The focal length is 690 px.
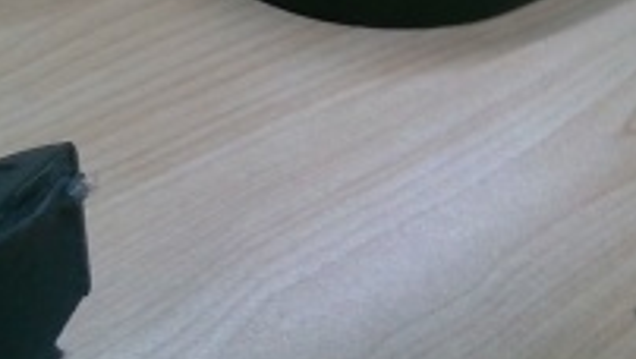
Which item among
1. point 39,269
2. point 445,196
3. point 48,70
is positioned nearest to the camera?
point 39,269

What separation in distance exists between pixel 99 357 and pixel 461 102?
0.375 ft

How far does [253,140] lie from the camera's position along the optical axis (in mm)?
181

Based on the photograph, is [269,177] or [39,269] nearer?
[39,269]

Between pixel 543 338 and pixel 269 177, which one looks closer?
pixel 543 338

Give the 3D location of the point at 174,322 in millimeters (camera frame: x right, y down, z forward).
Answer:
(-31, 31, 149)

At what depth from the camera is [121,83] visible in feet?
0.632

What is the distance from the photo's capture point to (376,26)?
0.687 feet

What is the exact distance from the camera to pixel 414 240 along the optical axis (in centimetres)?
16.4

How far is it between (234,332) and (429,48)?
0.105m

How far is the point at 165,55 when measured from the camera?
0.200 meters

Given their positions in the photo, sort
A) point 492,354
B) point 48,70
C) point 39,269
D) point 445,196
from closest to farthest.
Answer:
point 39,269 < point 492,354 < point 445,196 < point 48,70

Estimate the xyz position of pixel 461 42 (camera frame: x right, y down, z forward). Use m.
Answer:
(0.044, -0.042, 0.207)

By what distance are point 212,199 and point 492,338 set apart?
73mm

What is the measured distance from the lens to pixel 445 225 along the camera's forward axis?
0.547ft

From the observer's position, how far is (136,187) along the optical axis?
0.170 metres

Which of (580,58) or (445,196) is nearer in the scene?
(445,196)

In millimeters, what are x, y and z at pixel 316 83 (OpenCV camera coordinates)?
(-1, -28, 195)

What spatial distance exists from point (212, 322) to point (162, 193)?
38 millimetres

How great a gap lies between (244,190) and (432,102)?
0.196 feet

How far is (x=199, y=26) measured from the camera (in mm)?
208

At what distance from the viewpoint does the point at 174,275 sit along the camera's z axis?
0.156 metres

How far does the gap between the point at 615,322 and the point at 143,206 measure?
0.367 feet
